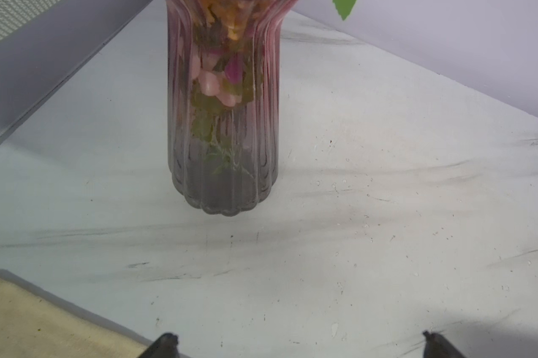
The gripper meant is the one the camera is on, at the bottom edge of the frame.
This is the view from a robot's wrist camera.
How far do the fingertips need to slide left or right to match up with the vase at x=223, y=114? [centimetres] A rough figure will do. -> It comes to 5 centimetres left.
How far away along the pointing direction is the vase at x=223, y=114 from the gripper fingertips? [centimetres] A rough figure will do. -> Roughly 12 centimetres ahead of the tips.
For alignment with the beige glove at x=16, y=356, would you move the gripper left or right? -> My answer: left.
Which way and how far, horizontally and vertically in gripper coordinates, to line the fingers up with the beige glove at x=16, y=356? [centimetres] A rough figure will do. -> Move 20 centimetres left and 10 centimetres down.
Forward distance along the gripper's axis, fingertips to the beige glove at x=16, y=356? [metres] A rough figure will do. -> Approx. 0.06 metres.
